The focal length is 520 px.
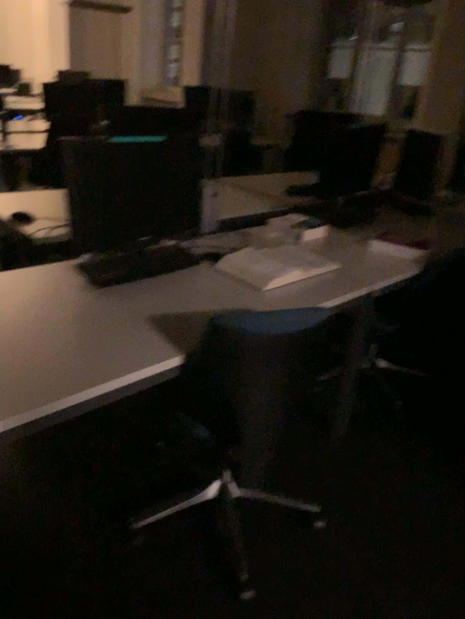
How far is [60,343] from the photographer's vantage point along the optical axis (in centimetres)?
132

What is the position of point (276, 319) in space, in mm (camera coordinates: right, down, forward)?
(110, 41, 1279)

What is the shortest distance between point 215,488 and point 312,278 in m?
0.81

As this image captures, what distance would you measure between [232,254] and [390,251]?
688mm

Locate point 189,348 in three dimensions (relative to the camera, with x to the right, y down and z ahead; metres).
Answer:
(-0.11, 0.12, 1.37)

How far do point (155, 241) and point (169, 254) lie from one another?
0.08m

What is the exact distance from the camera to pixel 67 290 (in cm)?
161

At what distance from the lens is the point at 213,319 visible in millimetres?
1363

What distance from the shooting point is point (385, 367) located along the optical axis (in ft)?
8.97

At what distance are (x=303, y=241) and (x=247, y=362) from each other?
94 cm

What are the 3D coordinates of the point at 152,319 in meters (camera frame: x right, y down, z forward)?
(-0.23, 0.05, 1.48)

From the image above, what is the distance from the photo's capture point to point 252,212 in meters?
2.32

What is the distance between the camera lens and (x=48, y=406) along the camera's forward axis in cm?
111

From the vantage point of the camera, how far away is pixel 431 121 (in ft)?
9.41

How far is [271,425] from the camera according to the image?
145 centimetres

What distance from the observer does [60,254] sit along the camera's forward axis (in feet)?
7.24
